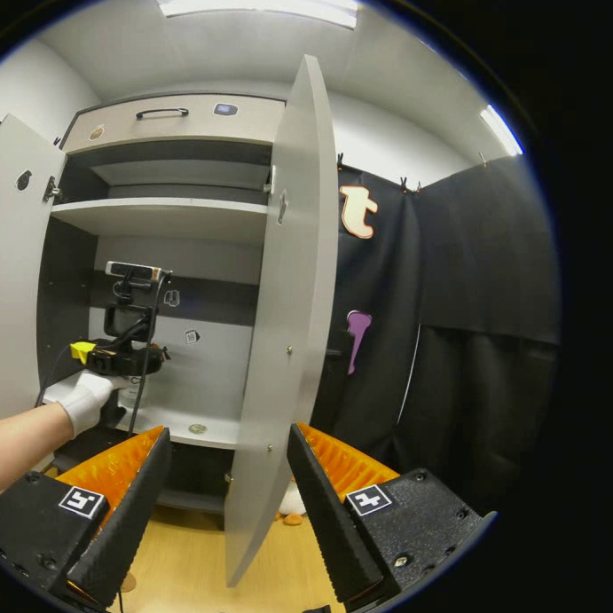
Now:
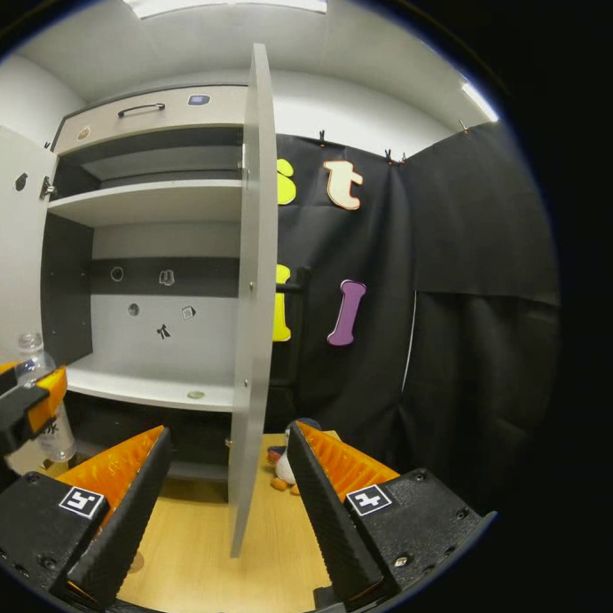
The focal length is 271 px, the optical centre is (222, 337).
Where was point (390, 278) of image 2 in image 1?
[396, 310]
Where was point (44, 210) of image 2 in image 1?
[47, 214]
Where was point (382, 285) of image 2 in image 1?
[387, 316]
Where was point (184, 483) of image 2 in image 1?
[175, 511]
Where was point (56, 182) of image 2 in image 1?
[62, 183]
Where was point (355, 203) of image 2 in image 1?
[368, 232]
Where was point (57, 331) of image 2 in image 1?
[51, 345]
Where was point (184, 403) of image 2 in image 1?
[186, 437]
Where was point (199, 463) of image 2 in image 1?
[193, 493]
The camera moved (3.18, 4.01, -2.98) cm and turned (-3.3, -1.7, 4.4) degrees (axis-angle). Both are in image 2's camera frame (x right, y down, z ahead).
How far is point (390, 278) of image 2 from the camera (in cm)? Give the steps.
Same point in image 1: (396, 310)
Lens distortion: too large to triangulate
Depth by eye ≈ 92.2 cm
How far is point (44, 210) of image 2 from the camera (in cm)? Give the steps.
Same point in image 1: (47, 214)
Lens distortion: too large to triangulate
Depth by eye ≈ 43.3 cm
